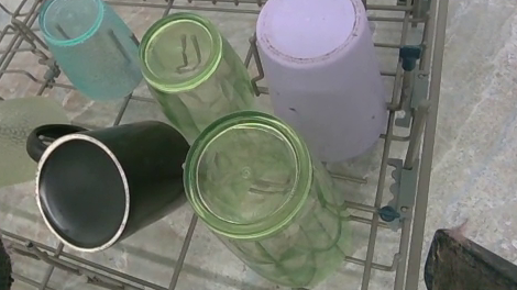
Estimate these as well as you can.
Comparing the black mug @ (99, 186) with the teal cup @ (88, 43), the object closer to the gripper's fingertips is the black mug.
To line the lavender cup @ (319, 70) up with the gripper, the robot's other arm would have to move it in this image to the left.
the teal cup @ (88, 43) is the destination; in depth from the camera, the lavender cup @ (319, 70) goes farther
